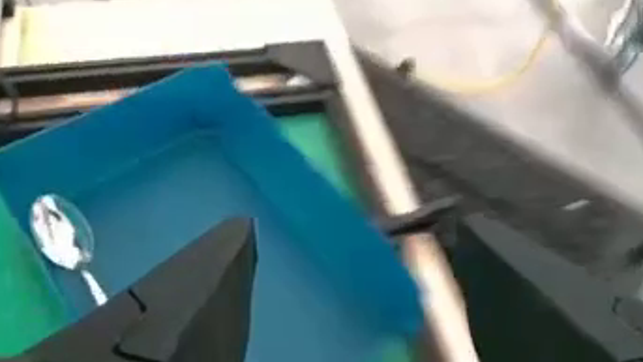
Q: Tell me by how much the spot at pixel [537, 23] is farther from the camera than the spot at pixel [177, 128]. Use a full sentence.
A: The camera's distance to the spot at pixel [537, 23] is greater than its distance to the spot at pixel [177, 128] by 162.9cm.
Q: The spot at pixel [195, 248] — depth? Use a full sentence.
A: The z-distance from the camera to the spot at pixel [195, 248] is 8.9cm.
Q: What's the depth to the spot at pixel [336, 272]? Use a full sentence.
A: Looking through the camera, the spot at pixel [336, 272] is about 45.7cm away.
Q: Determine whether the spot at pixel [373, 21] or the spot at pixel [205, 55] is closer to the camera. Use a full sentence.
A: Of the spot at pixel [373, 21] and the spot at pixel [205, 55], the one in front from the camera's view is the spot at pixel [205, 55].
